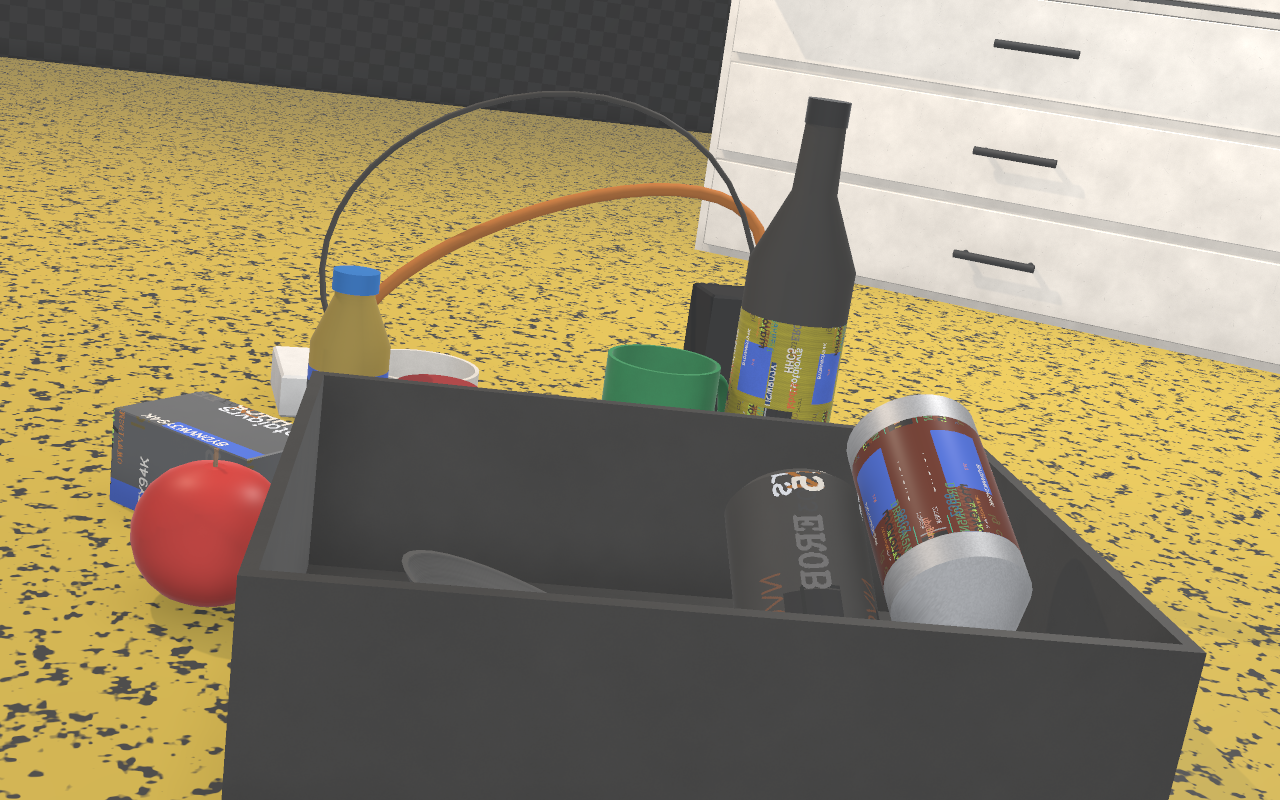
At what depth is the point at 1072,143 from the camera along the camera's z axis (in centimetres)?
192.6

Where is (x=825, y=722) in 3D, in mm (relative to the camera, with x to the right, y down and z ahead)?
(77, 134, 612)

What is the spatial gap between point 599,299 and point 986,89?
2.046 ft

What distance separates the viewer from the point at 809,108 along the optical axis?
1007mm

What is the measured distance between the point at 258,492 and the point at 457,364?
31.3cm

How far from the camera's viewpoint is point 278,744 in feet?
1.925

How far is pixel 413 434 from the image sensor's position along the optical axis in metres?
0.861

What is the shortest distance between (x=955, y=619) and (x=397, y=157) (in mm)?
2220

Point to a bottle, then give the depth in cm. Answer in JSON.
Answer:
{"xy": [936, 516], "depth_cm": 68.1}

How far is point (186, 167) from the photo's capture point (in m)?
2.274

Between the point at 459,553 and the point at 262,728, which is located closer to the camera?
the point at 262,728

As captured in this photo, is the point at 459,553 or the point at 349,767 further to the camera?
the point at 459,553

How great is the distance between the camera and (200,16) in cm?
361.0

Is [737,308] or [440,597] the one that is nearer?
[440,597]

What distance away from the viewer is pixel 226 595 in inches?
30.96

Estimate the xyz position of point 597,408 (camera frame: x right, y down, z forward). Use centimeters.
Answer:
(-2.5, 0.5, 87.0)

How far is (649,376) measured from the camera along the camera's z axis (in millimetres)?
1020

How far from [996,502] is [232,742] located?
14.14 inches
